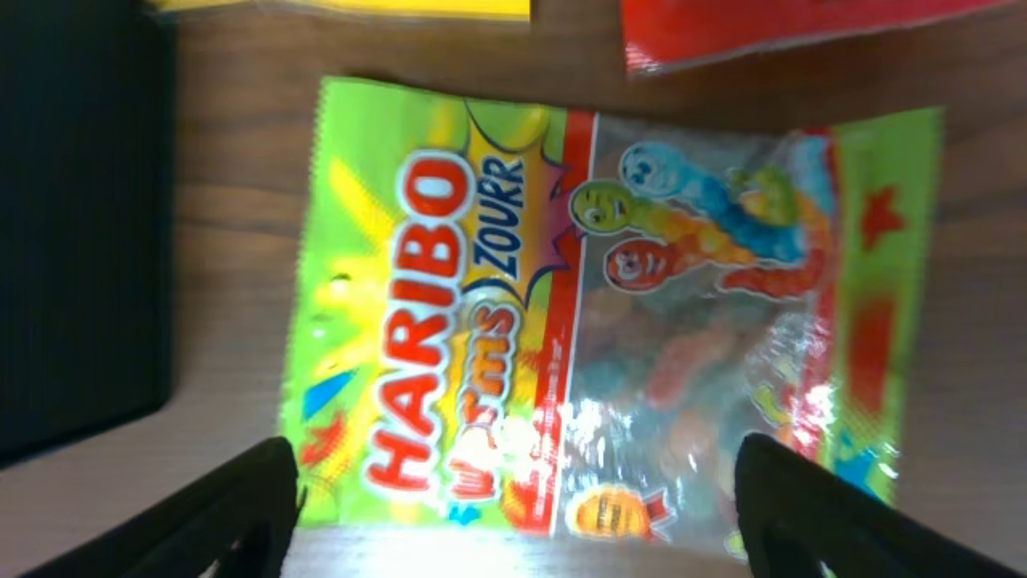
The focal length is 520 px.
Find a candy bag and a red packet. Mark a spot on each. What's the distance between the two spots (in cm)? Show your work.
Candy bag: at (607, 291), depth: about 15.6 cm
Red packet: at (682, 32), depth: about 16.0 cm
Offset across the image: about 8.4 cm
Depth offset = 16.0 - 15.6 = 0.4 cm
Straight-line distance = sqrt(offset across the image^2 + depth offset^2) = sqrt(8.4^2 + 0.4^2) = 8.4 cm
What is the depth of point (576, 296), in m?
0.16
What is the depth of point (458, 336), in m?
0.16
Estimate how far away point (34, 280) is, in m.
0.12
